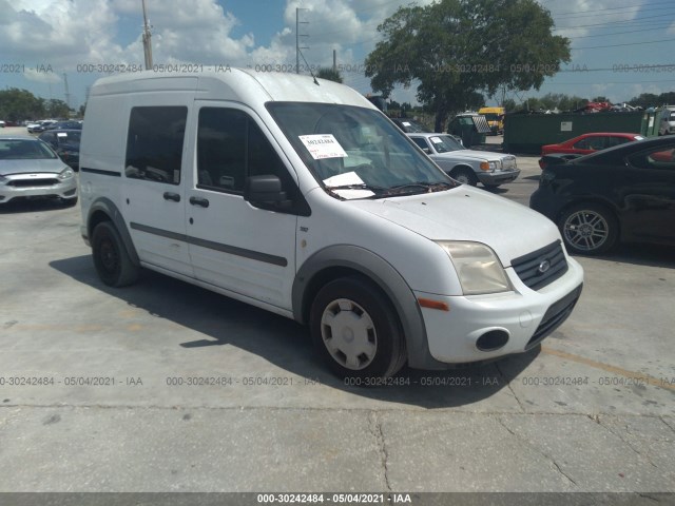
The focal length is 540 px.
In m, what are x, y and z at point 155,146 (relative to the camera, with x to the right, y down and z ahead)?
(-1.64, -0.96, 4.86)

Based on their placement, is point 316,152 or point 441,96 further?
point 441,96

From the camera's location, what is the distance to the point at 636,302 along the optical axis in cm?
538

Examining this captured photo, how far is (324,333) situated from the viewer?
3.71m

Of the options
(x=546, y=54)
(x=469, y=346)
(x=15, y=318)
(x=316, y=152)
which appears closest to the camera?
(x=469, y=346)

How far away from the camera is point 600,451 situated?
2979 millimetres

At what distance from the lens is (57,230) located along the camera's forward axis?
9234mm

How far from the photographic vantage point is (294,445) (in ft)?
9.86

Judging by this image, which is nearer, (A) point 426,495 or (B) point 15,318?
(A) point 426,495

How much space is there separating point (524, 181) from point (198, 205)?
48.1ft

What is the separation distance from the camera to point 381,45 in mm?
34812

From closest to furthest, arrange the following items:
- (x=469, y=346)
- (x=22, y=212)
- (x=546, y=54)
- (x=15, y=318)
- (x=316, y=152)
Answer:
(x=469, y=346) < (x=316, y=152) < (x=15, y=318) < (x=22, y=212) < (x=546, y=54)

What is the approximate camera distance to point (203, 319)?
4898mm

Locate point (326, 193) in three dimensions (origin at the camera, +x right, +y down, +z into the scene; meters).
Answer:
(-0.07, -0.40, 3.62)

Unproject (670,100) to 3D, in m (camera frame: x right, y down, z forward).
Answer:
(43.75, -20.04, 71.00)

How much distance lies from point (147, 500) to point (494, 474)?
1.73m

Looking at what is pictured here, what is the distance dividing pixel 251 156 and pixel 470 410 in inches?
92.2

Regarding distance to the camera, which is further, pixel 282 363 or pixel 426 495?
pixel 282 363

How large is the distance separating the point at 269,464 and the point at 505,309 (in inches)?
62.2

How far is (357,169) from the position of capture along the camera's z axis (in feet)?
13.0

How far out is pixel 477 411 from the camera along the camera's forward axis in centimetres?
338

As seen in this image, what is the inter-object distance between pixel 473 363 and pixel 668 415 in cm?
127

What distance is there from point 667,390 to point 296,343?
2.68 metres
